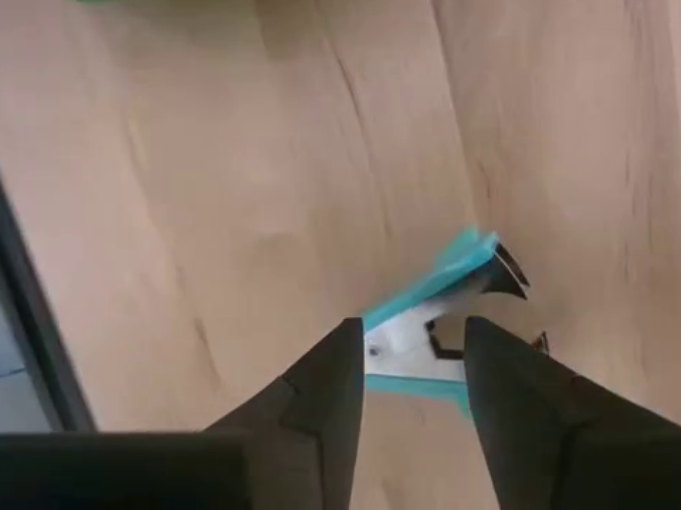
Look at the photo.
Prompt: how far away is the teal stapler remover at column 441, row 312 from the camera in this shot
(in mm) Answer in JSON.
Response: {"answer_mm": 120}

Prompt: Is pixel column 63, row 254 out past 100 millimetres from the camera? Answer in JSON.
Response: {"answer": true}

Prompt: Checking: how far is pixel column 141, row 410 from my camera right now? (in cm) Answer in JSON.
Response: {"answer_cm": 17}

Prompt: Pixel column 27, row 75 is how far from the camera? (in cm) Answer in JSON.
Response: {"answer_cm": 15}

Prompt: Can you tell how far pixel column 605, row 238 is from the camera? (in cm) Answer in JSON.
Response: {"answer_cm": 12}

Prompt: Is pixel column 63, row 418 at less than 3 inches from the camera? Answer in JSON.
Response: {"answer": false}

